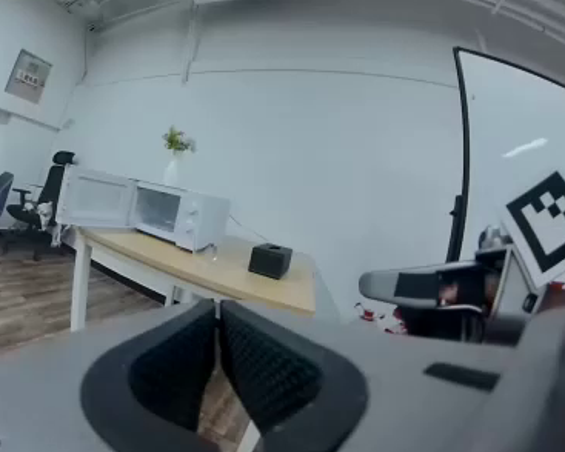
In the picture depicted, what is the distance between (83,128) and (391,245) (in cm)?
336.6

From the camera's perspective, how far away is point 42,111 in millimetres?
1610

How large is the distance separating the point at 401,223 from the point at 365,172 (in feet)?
1.372

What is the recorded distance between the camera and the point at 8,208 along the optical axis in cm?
136.5

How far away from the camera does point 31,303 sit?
39.37 inches

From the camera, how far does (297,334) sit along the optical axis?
0.086 meters

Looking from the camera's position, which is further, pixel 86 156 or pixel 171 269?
pixel 86 156

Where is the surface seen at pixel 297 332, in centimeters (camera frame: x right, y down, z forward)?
(0.7, 4.0, 8.7)

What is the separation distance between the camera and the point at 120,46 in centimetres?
189.6

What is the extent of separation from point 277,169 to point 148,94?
62.79 inches

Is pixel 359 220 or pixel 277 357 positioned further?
pixel 359 220

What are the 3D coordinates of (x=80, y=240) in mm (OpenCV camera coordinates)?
(-864, 100, 780)

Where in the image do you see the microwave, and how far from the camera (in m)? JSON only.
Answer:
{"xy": [163, 208], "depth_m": 1.240}

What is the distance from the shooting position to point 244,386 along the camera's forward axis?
3.82 inches

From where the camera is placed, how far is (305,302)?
714 mm

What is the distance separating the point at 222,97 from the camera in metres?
1.746

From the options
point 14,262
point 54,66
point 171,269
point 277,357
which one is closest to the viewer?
point 277,357

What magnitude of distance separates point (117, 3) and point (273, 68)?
7.794 ft
